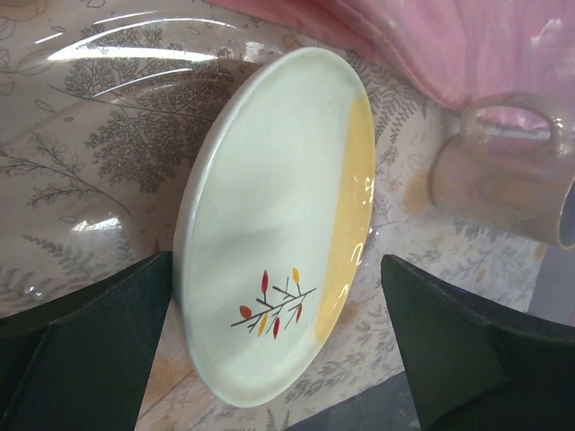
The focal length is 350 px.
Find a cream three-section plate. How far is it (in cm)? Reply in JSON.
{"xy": [272, 228], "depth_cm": 20.0}
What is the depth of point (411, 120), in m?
0.32
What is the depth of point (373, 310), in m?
0.37
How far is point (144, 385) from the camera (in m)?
0.12
